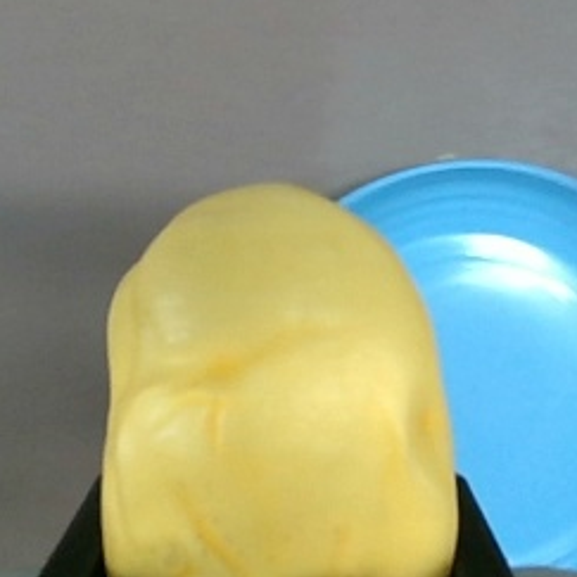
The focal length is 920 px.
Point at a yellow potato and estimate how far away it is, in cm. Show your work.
Pixel: (279, 468)
Opposite edges: (103, 466), (452, 466)
Span in the image = 452 - 103 = 349 px
Physical span ~ 4.7 cm
Distance from the camera = focal length * physical span / span in the image = 920 * 4.7 / 349 = 12.4 cm
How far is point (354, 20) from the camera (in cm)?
38.7
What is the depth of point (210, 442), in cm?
11.3
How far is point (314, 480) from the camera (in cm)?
11.4
